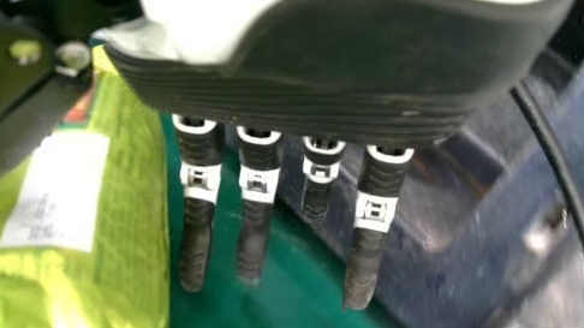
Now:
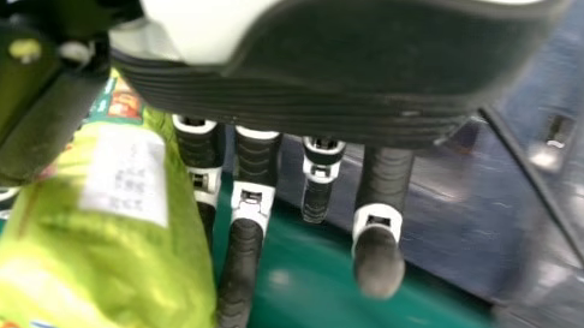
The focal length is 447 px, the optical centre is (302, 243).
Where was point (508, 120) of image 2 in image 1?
[513, 193]
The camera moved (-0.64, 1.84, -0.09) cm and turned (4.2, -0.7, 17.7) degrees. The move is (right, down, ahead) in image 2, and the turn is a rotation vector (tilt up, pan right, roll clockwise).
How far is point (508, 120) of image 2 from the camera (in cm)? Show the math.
Same point in image 1: (513, 193)
Lens distortion: too large to triangulate
Depth by eye ≈ 17.6 cm
